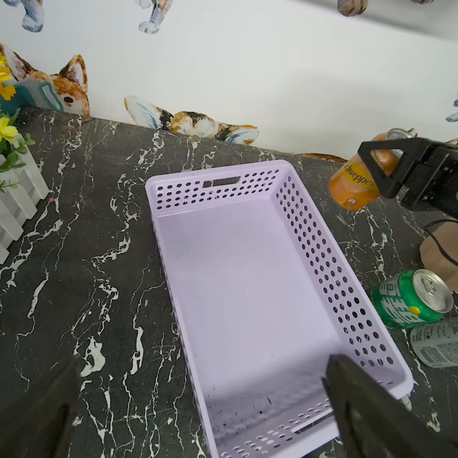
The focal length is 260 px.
Operator: how far forward must the claw go to be level with the purple basket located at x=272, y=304
Answer in a sentence.
Robot: The purple basket is 24.0cm ahead.
Operator: Say whether the orange can located at x=353, y=189 is left of the gripper. Answer yes or no.
Robot: no
Operator: How much lateral travel brings the tool tip in line with the purple basket? Tell me briefly.
Robot: Approximately 10.2cm right.
Operator: Does the green can located at x=412, y=298 appear on the left or right relative to the tool tip? Tell me briefly.
Robot: Right for the green can located at x=412, y=298.
